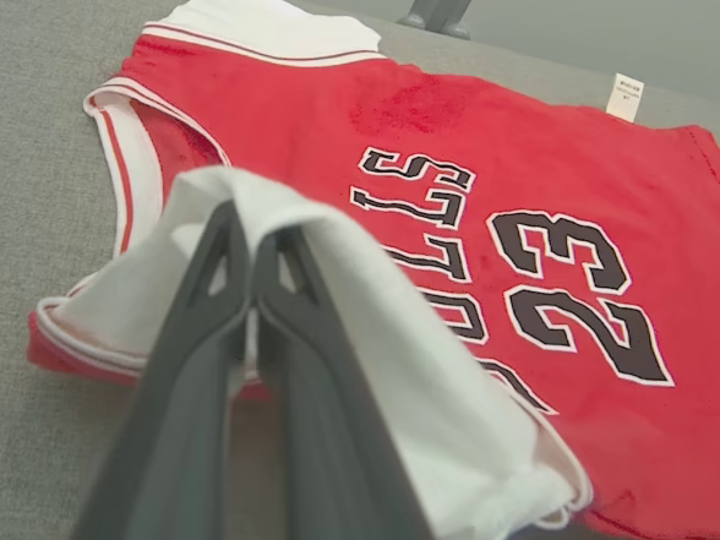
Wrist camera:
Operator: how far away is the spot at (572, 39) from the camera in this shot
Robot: 84.4 cm
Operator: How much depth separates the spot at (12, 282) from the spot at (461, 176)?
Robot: 13.5 cm
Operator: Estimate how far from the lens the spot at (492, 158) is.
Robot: 37.5 cm
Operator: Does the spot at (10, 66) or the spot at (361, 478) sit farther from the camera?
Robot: the spot at (10, 66)
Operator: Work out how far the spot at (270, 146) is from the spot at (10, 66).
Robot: 14.8 cm
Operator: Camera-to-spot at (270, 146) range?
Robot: 31.0 cm
